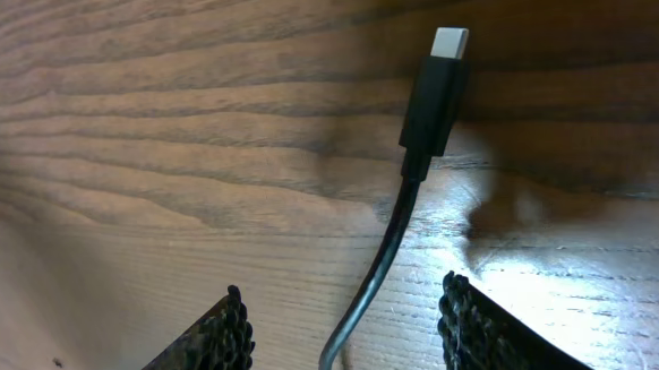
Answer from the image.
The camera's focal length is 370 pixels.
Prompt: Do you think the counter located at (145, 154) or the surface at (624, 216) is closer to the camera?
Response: It looks like the surface at (624, 216) is nearer.

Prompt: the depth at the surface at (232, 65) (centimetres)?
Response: Looks like 11.8 cm.

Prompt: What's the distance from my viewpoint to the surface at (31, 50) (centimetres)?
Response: That's 16.6 cm.

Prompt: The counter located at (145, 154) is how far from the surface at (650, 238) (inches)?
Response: About 6.8 in.

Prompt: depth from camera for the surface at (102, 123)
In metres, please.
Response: About 0.163 m from the camera.

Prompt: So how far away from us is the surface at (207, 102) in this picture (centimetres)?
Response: The surface at (207, 102) sits about 13.0 cm away.

